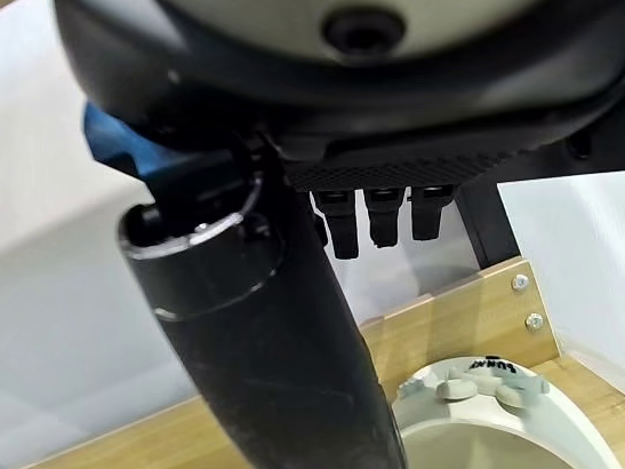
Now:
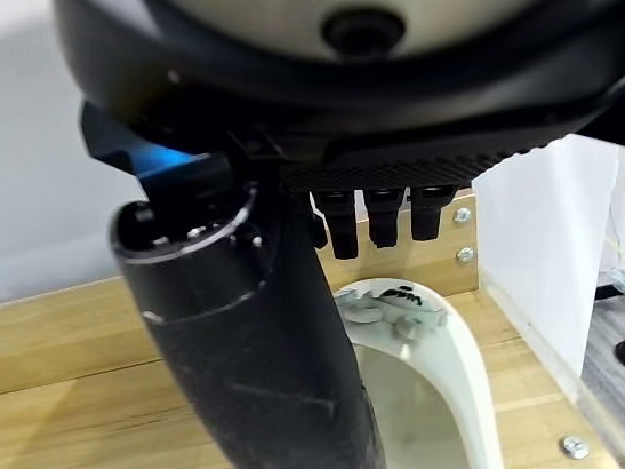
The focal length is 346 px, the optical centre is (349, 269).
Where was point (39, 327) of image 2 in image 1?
[117, 464]
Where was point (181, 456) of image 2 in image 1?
out of view
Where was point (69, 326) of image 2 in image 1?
[145, 459]
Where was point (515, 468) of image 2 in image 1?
out of view
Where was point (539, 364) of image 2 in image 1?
out of view
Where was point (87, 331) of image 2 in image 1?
[163, 462]
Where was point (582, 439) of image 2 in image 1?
out of view
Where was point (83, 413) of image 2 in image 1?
out of view
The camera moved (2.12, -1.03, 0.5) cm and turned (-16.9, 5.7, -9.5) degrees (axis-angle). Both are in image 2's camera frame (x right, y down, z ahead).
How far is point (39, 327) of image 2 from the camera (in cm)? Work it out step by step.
Match in image 1: (117, 464)
Lens distortion: small
Without the rotation = (117, 464) rotated by (16.9, -5.7, 9.5) degrees = (69, 315)
Shift in x = 69 − 39 = 30 px
Pixels from centre = 69 − 349 = -280 px
Depth = (focal length × move right − pixels from centre × move ahead) / shift = (346 × 2.12 − (-280) × 0.5) / 30 = (733.52 − (-140)) / 30 = 873.52 / 30 = 29.1 cm
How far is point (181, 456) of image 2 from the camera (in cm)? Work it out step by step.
Match in image 1: out of view, so can't triangulate
Depth by eye ≈ 25.6 cm
